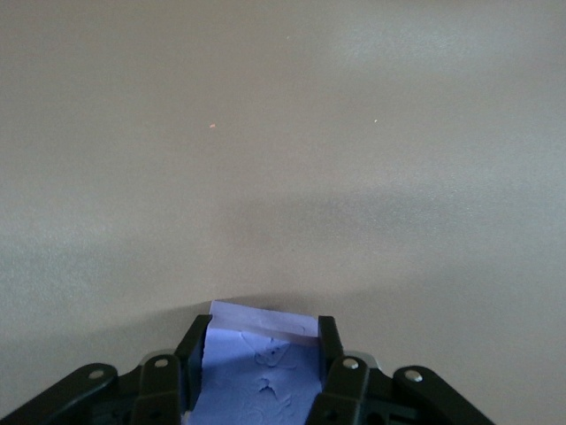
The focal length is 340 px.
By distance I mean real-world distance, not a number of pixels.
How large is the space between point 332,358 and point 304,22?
192 mm

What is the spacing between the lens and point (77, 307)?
181mm

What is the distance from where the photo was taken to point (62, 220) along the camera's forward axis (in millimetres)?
183

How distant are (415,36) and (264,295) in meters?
0.190

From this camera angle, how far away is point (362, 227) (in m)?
0.208

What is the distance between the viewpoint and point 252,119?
20.2 cm

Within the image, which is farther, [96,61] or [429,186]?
[429,186]

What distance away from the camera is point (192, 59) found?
199 mm

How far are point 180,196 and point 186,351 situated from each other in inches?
3.67

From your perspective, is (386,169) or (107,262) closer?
(107,262)

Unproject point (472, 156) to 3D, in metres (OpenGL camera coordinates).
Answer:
(0.122, 0.039, -0.222)

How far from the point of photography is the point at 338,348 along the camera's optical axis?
129 millimetres

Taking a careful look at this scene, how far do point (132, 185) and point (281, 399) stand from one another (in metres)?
0.134

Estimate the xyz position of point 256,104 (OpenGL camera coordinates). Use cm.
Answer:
(-1.8, 6.6, -20.3)

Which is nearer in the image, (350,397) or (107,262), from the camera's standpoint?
(350,397)

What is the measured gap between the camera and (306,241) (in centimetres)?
20.2

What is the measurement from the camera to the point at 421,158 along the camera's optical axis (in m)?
0.217
